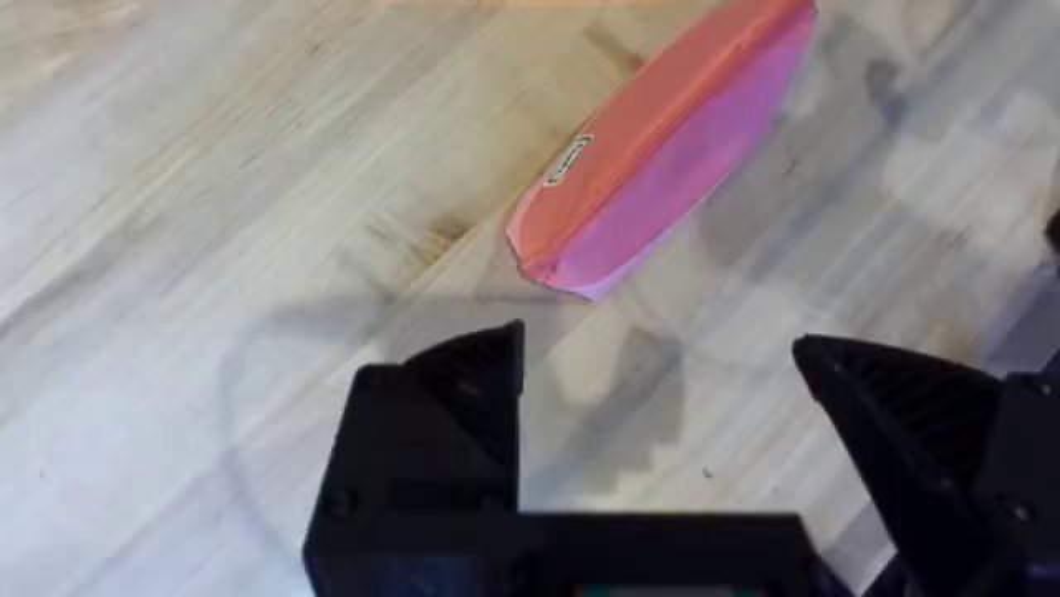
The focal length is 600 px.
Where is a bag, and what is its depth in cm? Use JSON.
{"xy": [663, 151], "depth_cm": 30.8}
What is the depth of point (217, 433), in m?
0.345
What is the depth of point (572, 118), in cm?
39.6
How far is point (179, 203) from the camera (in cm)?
35.1
